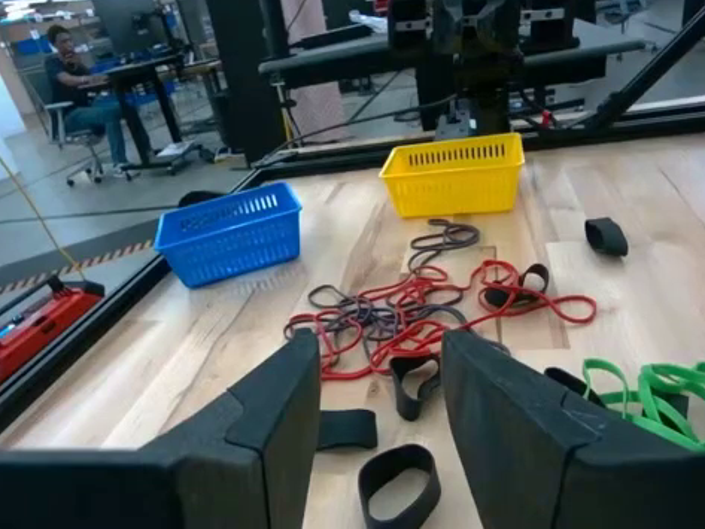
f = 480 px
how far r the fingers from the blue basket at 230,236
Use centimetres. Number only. 39.3
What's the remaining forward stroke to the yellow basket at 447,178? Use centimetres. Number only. 41.6
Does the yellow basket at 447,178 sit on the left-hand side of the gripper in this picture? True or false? False
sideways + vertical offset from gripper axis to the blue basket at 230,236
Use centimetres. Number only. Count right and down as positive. [-11.9, 8.2]
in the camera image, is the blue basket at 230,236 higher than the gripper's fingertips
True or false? True
